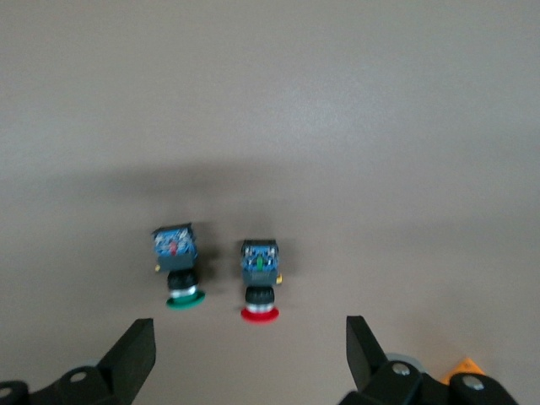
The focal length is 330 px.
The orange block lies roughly 32 centimetres from the fingertips.
